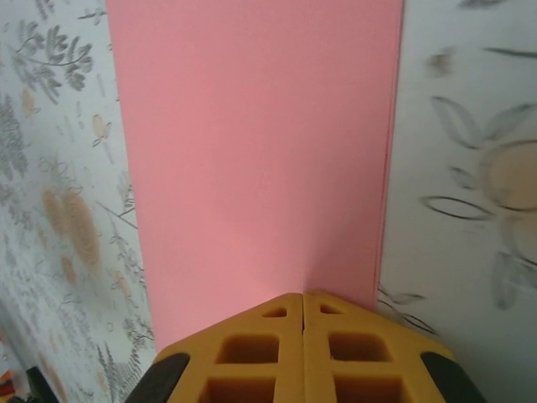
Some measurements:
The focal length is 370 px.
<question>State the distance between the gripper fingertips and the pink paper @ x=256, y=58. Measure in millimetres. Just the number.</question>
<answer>63</answer>
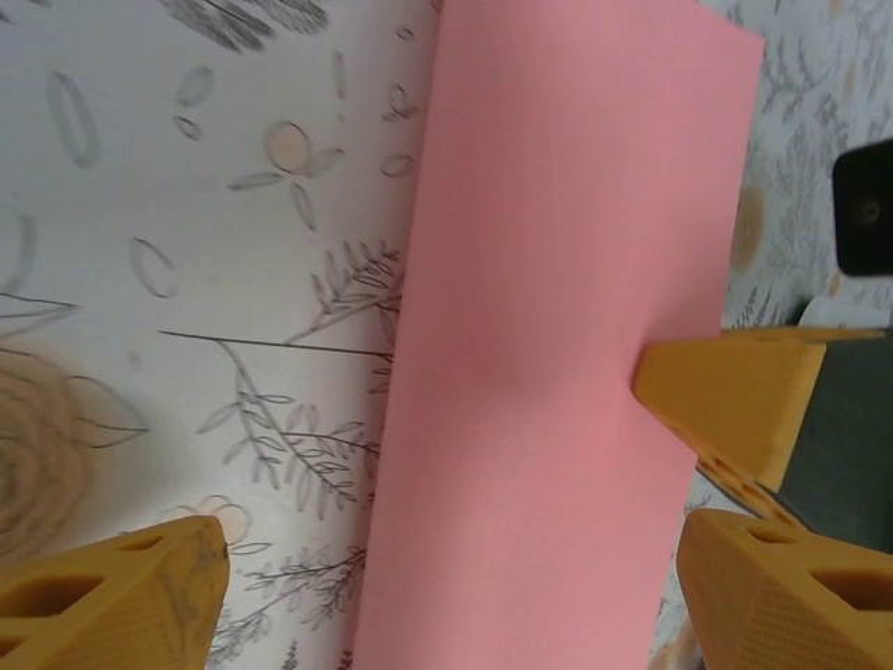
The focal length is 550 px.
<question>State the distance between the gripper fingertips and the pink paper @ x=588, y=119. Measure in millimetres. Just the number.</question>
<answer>95</answer>
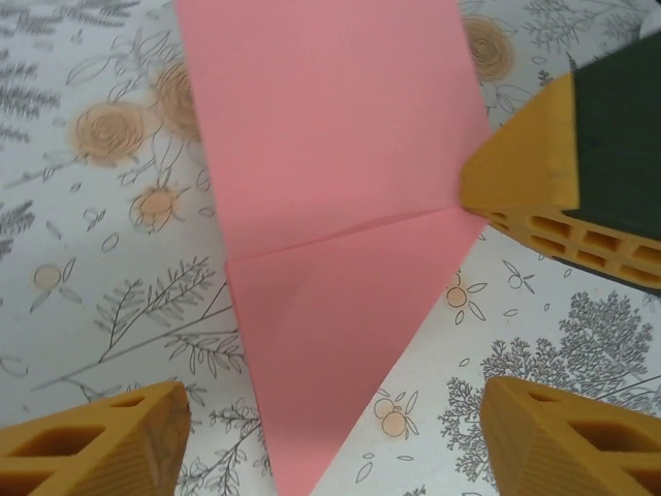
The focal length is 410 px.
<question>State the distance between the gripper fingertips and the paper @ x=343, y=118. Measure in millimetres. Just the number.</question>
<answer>86</answer>
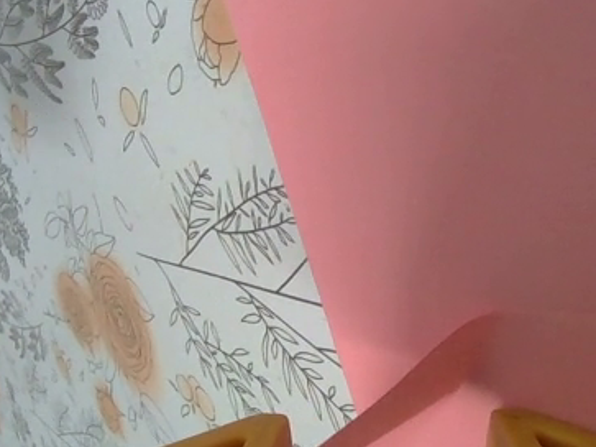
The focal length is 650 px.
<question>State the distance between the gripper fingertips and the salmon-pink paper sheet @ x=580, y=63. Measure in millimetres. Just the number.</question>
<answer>59</answer>
